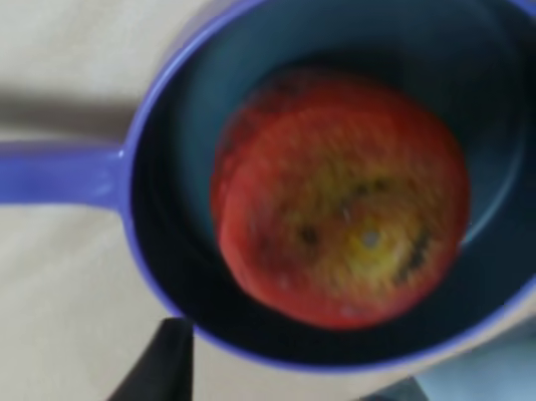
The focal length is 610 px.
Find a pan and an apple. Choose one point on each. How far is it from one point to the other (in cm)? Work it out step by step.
Pan: at (196, 44), depth ≈ 15.6 cm
Apple: at (344, 202), depth ≈ 14.9 cm
Offset across the image ≈ 5.4 cm
Depth offset = 15.6 - 14.9 = 0.7 cm
Distance = √(offset across the image² + depth offset²) = √(5.4² + 0.7²) = 5.4 cm
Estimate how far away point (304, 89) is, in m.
0.16
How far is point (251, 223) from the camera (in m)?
0.16
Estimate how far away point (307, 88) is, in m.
0.16
